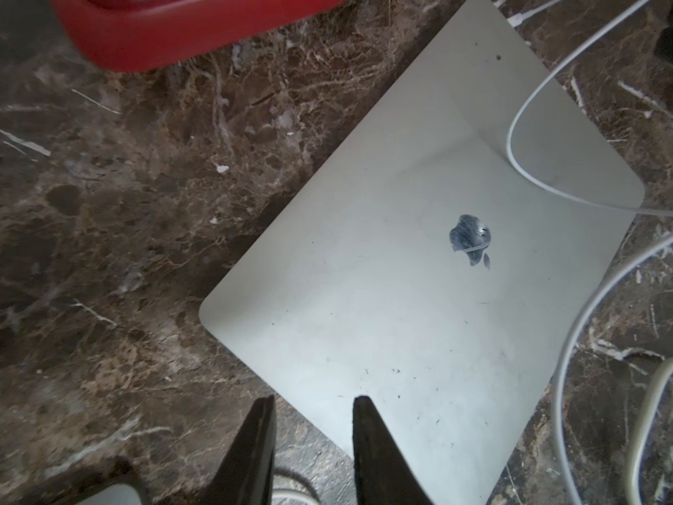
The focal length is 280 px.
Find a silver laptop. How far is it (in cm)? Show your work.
Position in the image: (409, 290)
Edge pixels: (333, 153), (559, 350)
Apparent size = sqrt((559 - 333)**2 + (350 - 153)**2) = 300 px
Physical size ~ 20.6 cm
Depth = focal length * physical size / apparent size = 280 * 20.6 / 300 = 19.2 cm
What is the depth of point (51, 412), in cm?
14.6
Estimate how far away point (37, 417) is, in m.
0.145
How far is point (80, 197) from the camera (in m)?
0.158
